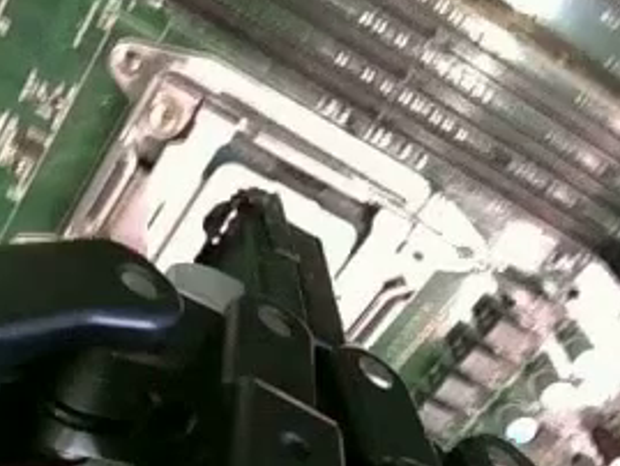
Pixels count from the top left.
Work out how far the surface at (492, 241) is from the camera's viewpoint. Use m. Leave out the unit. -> 0.235
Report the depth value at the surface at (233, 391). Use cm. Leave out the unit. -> 9.9
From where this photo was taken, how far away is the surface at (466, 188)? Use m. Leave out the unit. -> 0.226
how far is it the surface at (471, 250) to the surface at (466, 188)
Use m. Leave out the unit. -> 0.017
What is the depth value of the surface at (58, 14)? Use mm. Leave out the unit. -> 199
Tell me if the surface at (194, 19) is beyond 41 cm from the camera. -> no
